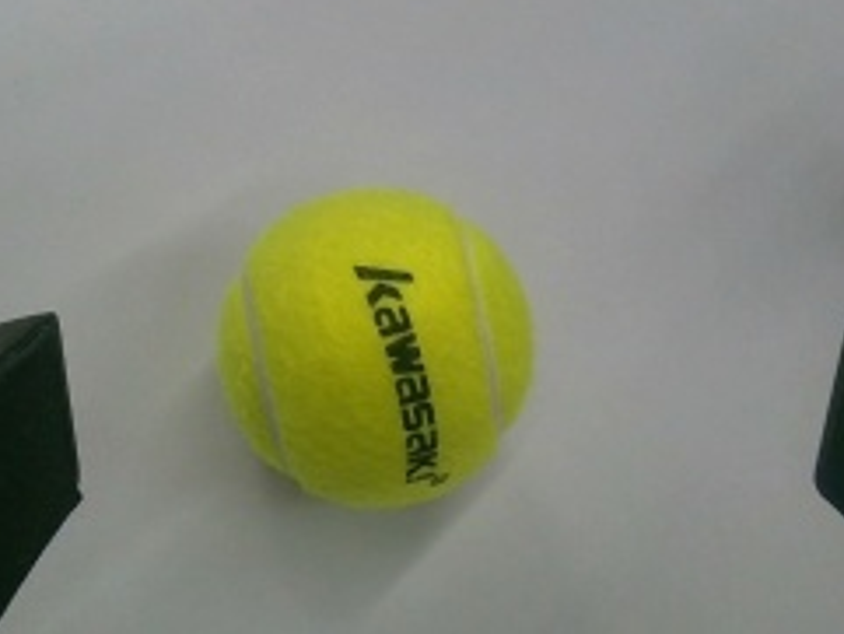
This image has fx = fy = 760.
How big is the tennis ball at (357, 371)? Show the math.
Real size ≈ 5.9 cm
Opposite edges: (289, 474), (460, 217)
Size in the image = √((460 − 289)² + (474 − 217)²) = 309 px
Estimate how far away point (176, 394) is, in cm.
18.2
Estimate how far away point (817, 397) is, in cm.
23.8
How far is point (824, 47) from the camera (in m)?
0.321
